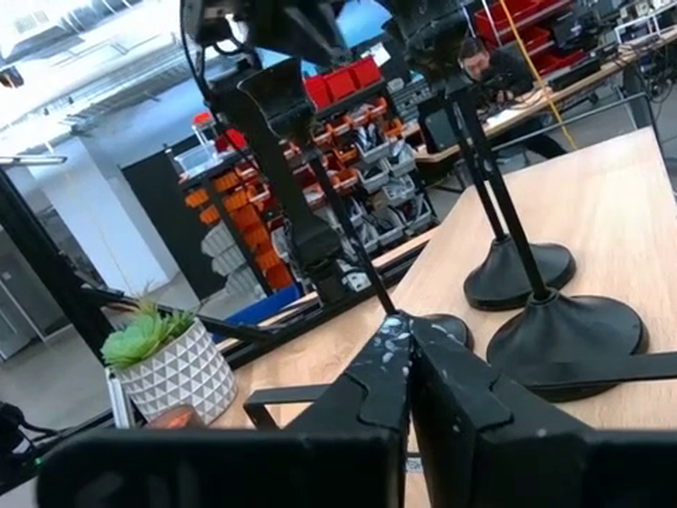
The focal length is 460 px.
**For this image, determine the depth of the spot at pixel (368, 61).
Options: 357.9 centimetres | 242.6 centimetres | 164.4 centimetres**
242.6 centimetres

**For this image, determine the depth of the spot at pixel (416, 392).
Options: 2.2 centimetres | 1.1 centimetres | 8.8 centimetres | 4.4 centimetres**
8.8 centimetres

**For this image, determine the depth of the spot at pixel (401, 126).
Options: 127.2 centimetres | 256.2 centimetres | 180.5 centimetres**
256.2 centimetres

